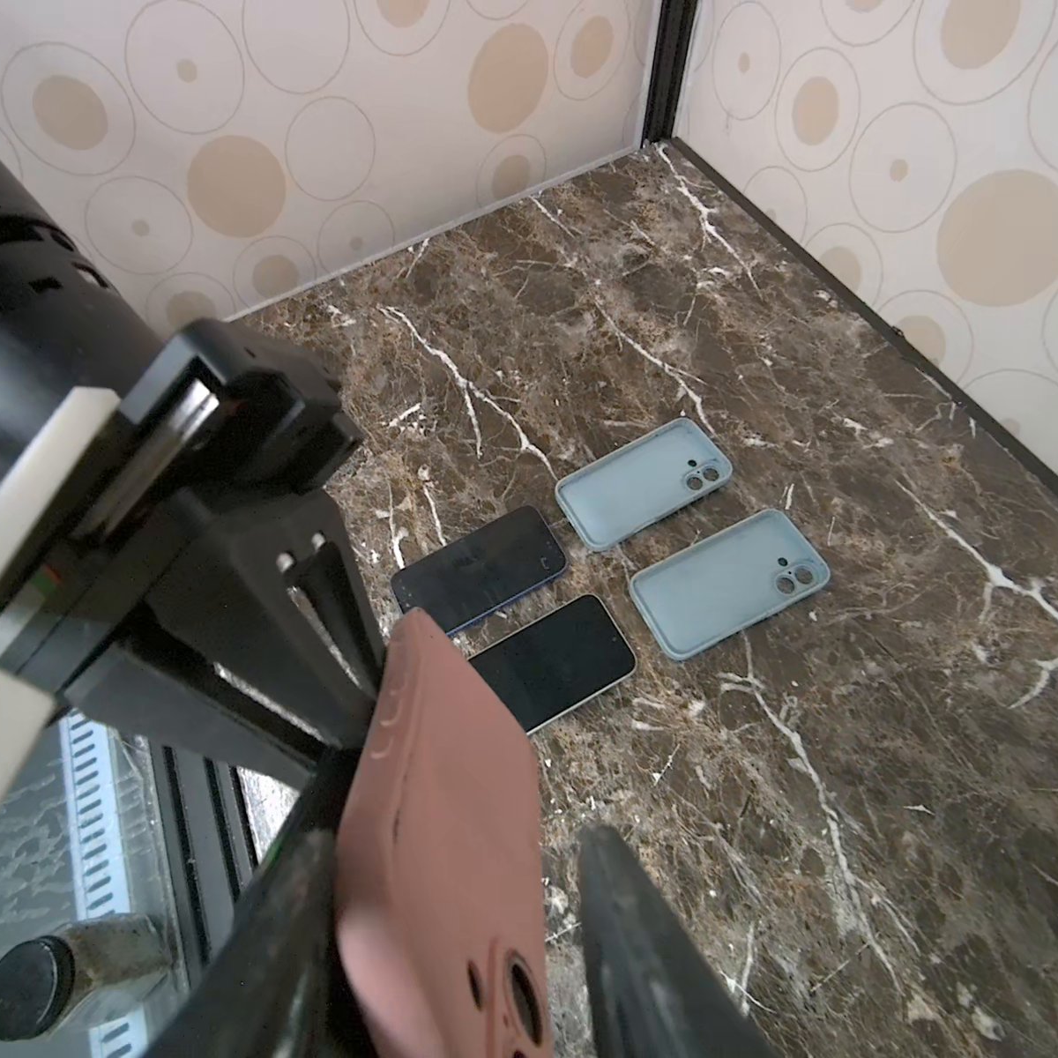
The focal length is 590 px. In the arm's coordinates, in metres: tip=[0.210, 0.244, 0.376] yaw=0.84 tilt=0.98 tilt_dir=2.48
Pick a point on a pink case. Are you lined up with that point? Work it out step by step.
Pink case: at (438, 835)
Going straight down, the gripper lands at: (460, 863)
Error right in the image ≈ -0.004 m
Error up in the image ≈ 0.004 m
Image right, in the arm's axes = (cos(yaw), sin(yaw)) = (cos(0.84), sin(0.84)) = (0.667, 0.745)
Image up, in the arm's axes = (-sin(yaw), cos(yaw)) = (-0.745, 0.667)
Move = error right × image right + error up × image up = -0.004 × (0.667, 0.745) + 0.004 × (-0.745, 0.667) = (-0.006, 0.000) m
New position = tip + move = (0.210, 0.244) + (-0.006, 0.000) = (0.204, 0.244) m
Length of the move = √((-0.006)² + 0.000²) = 0.006 m
Lined up (within 0.02 m)? 0.006 < 0.02, so yes
